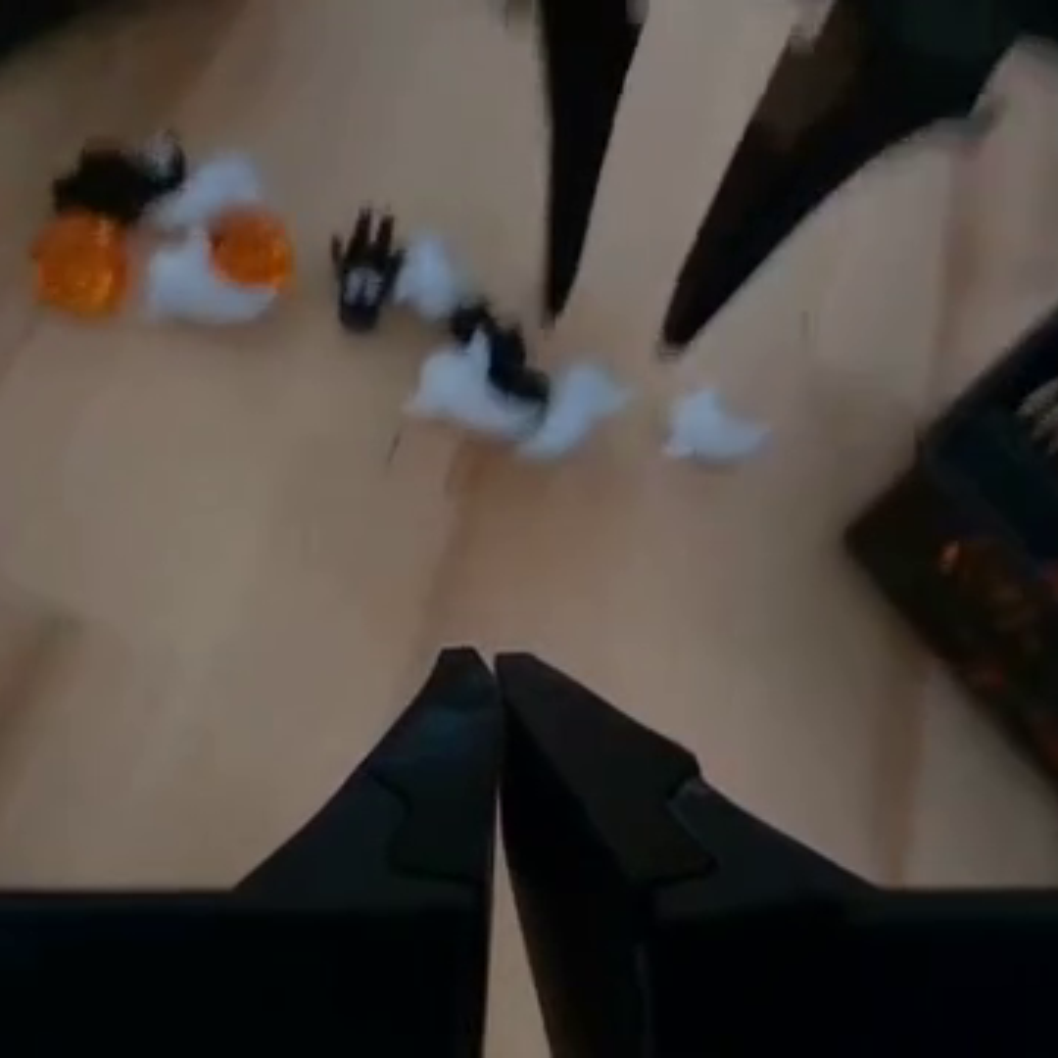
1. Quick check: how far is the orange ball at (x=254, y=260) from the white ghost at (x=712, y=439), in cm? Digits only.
13.4
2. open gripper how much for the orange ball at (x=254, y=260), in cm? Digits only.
2.0
